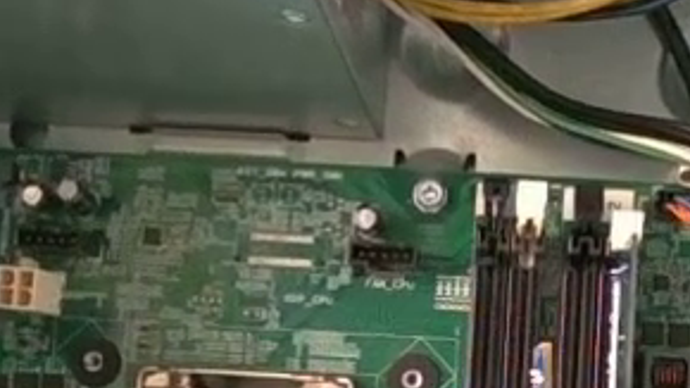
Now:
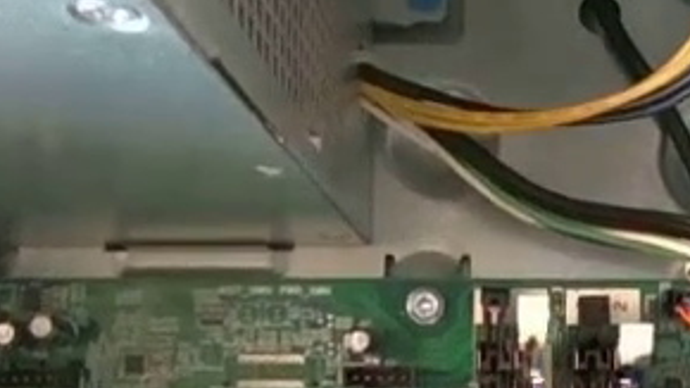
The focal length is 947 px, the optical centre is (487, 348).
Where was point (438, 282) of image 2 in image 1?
[444, 174]
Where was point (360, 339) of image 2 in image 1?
[368, 216]
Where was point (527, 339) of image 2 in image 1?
[524, 222]
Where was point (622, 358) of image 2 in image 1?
[613, 245]
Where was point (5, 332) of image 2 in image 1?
[34, 193]
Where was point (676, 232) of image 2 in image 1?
[671, 136]
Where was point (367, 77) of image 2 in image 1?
out of view
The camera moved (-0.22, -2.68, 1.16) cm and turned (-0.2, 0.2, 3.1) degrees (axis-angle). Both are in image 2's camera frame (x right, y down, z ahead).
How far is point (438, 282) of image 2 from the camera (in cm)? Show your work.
Same point in image 1: (444, 174)
Lens distortion: small
With the camera's turn undone = (444, 174) rotated by (0.2, -0.2, -3.1) degrees = (431, 173)
Parallax in y = 173 - 282 = -109 px
Pixels from centre = 173 - 348 = -175 px
Depth = (focal length · move down - pixels from centre · move ahead) / parallax = (947 · (-2.68) - (-175) · 1.16) / (-109) = (-2537.96 - (-203)) / (-109) = -2334.96 / (-109) = 21.4 cm
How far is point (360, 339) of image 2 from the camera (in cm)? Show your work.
Same point in image 1: (368, 216)
Lens distortion: small
With the camera's turn undone = (368, 216) rotated by (0.2, -0.2, -3.1) degrees = (358, 219)
Parallax in y = 219 - 339 = -120 px
Pixels from centre = 219 - 348 = -129 px
Depth = (focal length · move down - pixels from centre · move ahead) / parallax = (947 · (-2.68) - (-129) · 1.16) / (-120) = (-2537.96 - (-149.64)) / (-120) = -2388.32 / (-120) = 19.9 cm
